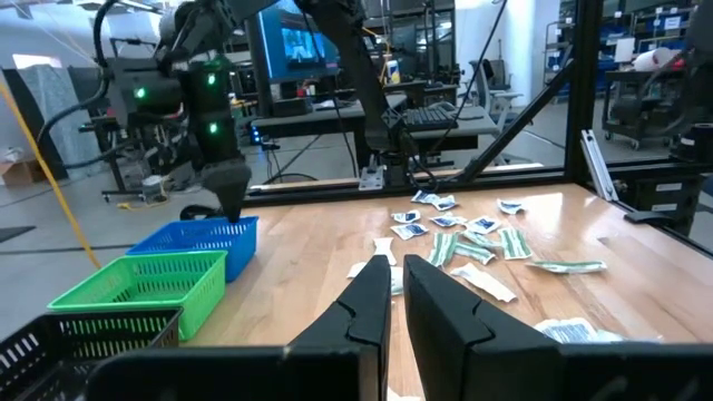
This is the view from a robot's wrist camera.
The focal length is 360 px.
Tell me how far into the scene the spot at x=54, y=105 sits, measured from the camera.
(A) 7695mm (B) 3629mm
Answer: B
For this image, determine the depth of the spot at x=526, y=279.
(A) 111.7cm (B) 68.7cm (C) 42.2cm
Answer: C
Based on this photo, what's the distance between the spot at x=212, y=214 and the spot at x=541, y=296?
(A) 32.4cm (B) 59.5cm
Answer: B
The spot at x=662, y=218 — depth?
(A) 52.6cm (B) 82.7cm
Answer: A
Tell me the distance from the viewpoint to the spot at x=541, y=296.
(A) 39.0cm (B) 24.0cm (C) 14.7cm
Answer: A
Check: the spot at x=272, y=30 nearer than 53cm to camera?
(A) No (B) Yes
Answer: A
